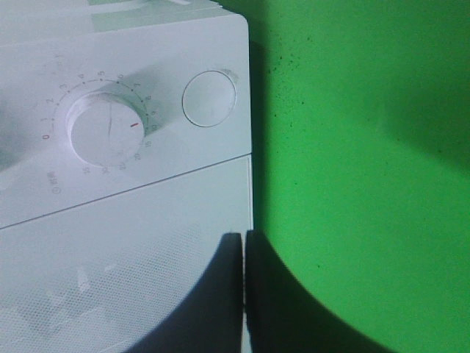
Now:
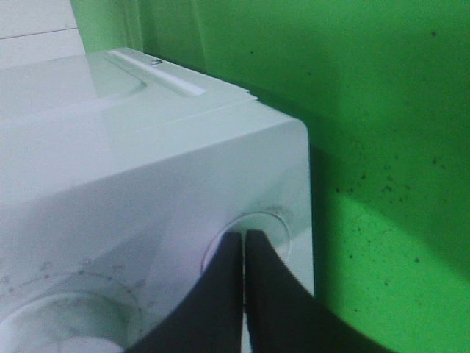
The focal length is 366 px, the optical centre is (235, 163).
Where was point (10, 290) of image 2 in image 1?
[83, 83]
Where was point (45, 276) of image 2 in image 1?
[100, 79]
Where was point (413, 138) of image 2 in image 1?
[300, 26]
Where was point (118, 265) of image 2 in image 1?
[137, 83]
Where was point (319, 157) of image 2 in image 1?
[260, 50]
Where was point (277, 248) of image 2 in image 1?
[228, 97]
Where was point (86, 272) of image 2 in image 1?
[120, 83]
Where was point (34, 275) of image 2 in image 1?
[95, 77]
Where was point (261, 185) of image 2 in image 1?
[218, 53]
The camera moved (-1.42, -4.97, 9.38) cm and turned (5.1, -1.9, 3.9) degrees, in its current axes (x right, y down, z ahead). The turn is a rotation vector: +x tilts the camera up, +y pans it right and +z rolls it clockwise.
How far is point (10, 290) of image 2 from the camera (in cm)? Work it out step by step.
In image 1: (83, 83)
Lens distortion: small
Corrected for the turn = (83, 83) rotated by (-5.1, 1.9, -3.9) degrees = (95, 127)
Disparity in y = 127 - 290 = -163 px
Pixels from centre = 127 - 163 = -36 px
Depth = (focal length · move down - pixels from centre · move ahead) / disparity = (366 · (-4.97) - (-36) · 9.38) / (-163) = (-1819.02 - (-337.68)) / (-163) = -1481.34 / (-163) = 9.1 cm
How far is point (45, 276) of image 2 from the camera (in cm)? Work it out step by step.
In image 1: (100, 79)
Lens distortion: small
Corrected for the turn = (100, 79) rotated by (-5.1, 1.9, -3.9) degrees = (111, 122)
Disparity in y = 122 - 276 = -154 px
Pixels from centre = 122 - 163 = -41 px
Depth = (focal length · move down - pixels from centre · move ahead) / disparity = (366 · (-4.97) - (-41) · 9.38) / (-154) = (-1819.02 - (-384.58)) / (-154) = -1434.44 / (-154) = 9.3 cm
